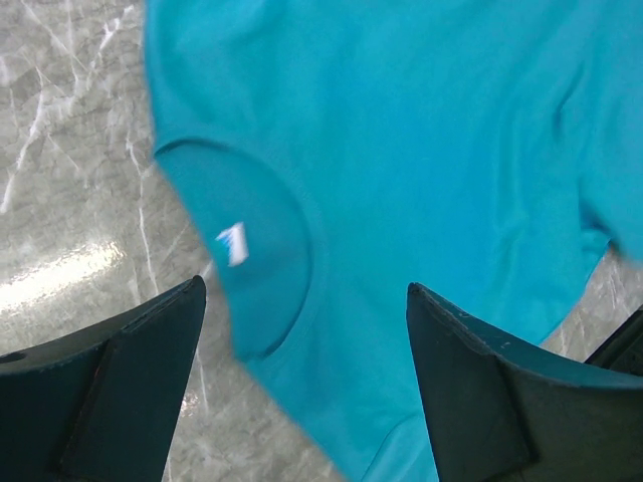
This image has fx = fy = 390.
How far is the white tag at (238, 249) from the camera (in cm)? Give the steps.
Physical size: about 2.7 cm
Endpoints: (228, 228), (244, 261)
Size in the image = sqrt((244 - 228)^2 + (261 - 228)^2) = 37 px
Distance from the camera = focal length * physical size / size in the image = 390 * 2.7 / 37 = 28.5 cm
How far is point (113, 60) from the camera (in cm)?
27.3
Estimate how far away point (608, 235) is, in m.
0.447
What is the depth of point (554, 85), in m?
0.414
